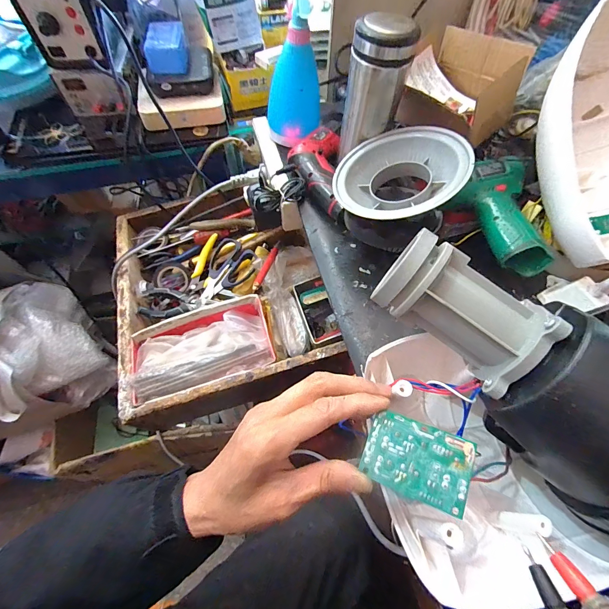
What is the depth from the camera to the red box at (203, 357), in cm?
50.2
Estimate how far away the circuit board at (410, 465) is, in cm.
22.9
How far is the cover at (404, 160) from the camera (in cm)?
39.7
